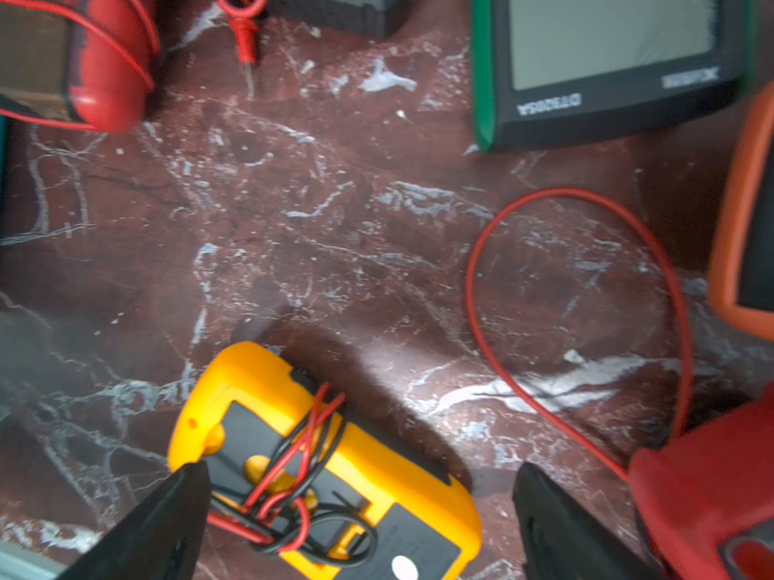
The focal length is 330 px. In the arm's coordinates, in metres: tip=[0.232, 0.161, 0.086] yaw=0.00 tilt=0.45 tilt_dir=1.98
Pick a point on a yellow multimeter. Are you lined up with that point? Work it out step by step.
Yellow multimeter: at (251, 398)
Going straight down, the gripper lands at: (386, 387)
Gap right in the image ≈ -0.053 m
Gap up in the image ≈ 0.006 m (measured parallel to the ground, though from here the point appears below the landing spot)
Image right, in the arm's axes = (cos(yaw), sin(yaw)) = (cos(0.00), sin(0.00)) = (1.000, 0.000)
Image up, in the arm's axes = (-sin(yaw), cos(yaw)) = (0.000, 1.000)
Move = gap right * image right + gap up * image up = -0.053 * (1.000, 0.000) + 0.006 * (0.000, 1.000) = (-0.053, 0.006) m
New position = tip + move = (0.232, 0.161) + (-0.053, 0.006) = (0.179, 0.167) m
Distance to move = sqrt((-0.053)^2 + 0.006^2) = 0.053 m
Lined up (within 0.02 m)? 0.053 >= 0.02, so no
